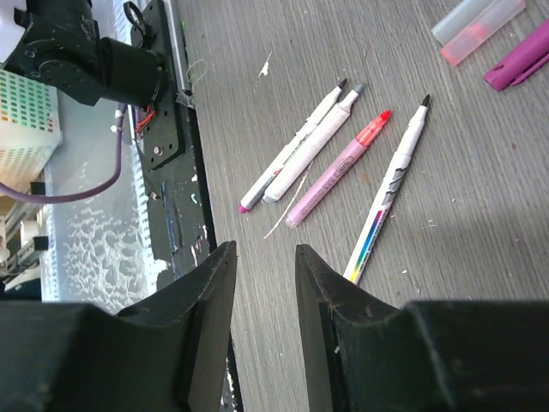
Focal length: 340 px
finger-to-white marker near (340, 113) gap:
123 millimeters
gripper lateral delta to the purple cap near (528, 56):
125 millimeters right
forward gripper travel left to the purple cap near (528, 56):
75 millimeters
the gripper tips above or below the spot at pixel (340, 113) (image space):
below
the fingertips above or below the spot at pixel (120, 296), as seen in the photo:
above
